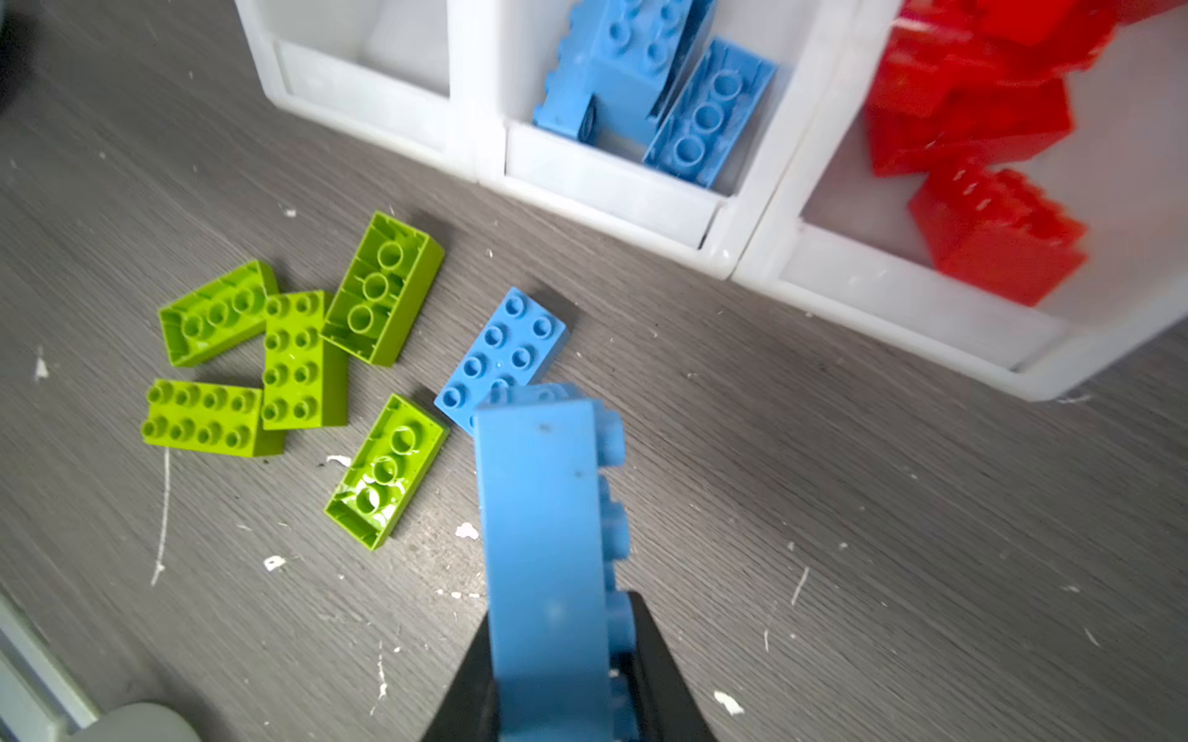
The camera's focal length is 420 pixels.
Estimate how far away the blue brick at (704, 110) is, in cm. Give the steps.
Actual span: about 3.1 cm
Endpoints: (679, 96), (741, 131)
Span in pixels = sqrt((741 - 679)^2 + (131 - 96)^2) = 71 px
Distance from the camera = focal length * actual span / span in pixels = 420 * 3.1 / 71 = 18.3 cm
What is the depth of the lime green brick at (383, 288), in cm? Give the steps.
Actual span: about 6.6 cm
Endpoints: (353, 354), (412, 228)
Span in pixels = sqrt((412 - 353)^2 + (354 - 228)^2) = 139 px
Distance from the camera = focal length * actual span / span in pixels = 420 * 6.6 / 139 = 19.9 cm
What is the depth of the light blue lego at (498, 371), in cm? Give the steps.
Actual span: about 6.2 cm
Endpoints: (461, 425), (543, 308)
Span in pixels = sqrt((543 - 461)^2 + (425 - 308)^2) = 143 px
Distance from the camera = focal length * actual span / span in pixels = 420 * 6.2 / 143 = 18.2 cm
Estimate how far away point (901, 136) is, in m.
0.170
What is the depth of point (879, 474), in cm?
18.2
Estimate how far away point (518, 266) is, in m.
0.214
